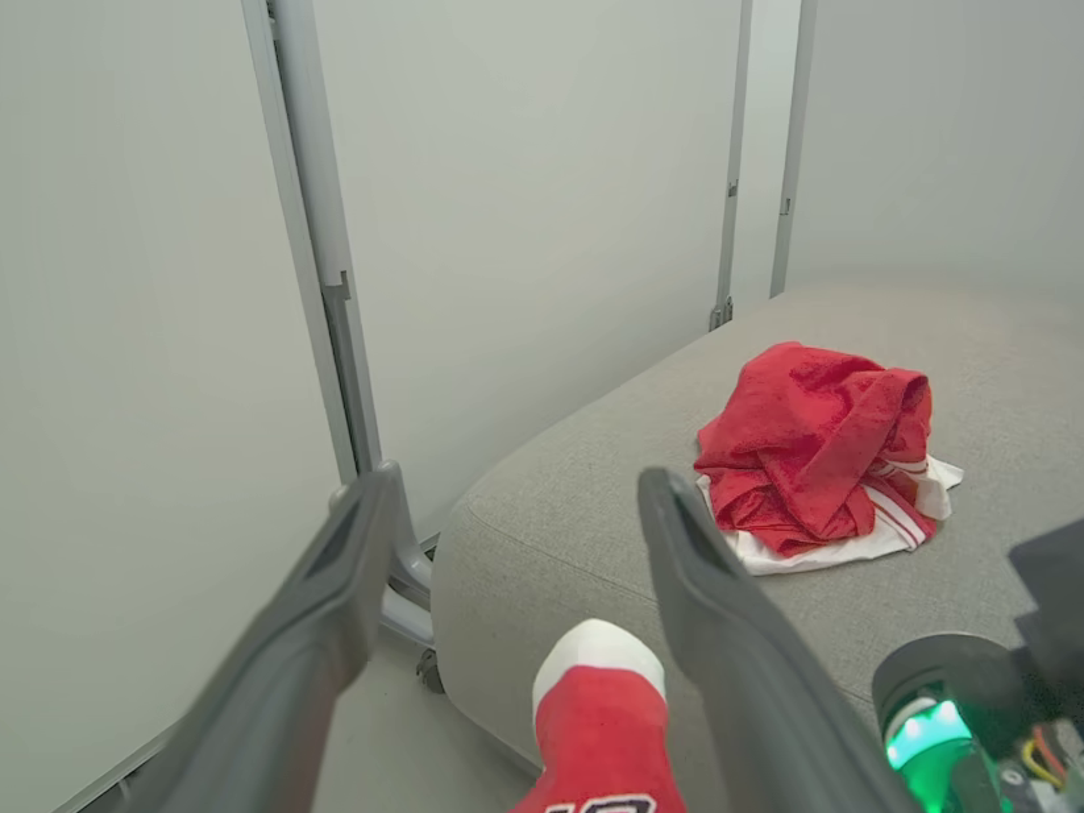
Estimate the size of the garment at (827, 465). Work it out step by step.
True size ≈ 15.9 cm
Endpoints: (802, 347), (848, 561)
Apparent size = √((848 - 802)² + (561 - 347)²) = 219 px
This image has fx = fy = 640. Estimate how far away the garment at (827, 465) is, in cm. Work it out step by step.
Distance from the camera = focal length × true size / apparent size = 640 × 15.9 / 219 = 46.5 cm
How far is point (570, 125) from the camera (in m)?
1.00
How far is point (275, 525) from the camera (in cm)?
75.8
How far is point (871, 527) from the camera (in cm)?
45.5
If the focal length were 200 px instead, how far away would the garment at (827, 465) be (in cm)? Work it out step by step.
Distance from the camera = focal length × true size / apparent size = 200 × 15.9 / 219 = 14.5 cm
